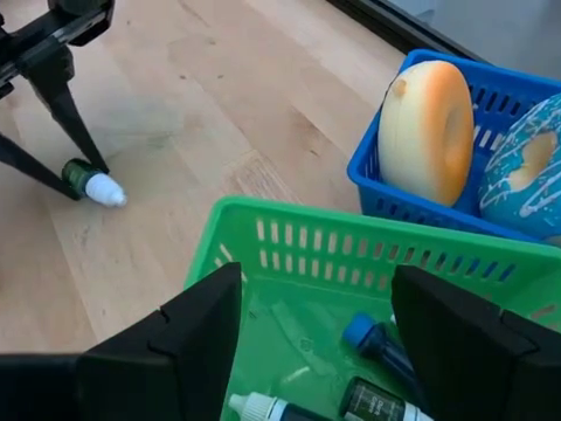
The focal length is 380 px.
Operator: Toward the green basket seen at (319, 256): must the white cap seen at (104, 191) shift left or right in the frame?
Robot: right
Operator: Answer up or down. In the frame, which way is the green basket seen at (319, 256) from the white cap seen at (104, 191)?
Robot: down
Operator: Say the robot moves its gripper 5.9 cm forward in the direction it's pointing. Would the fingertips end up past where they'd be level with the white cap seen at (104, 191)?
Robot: No
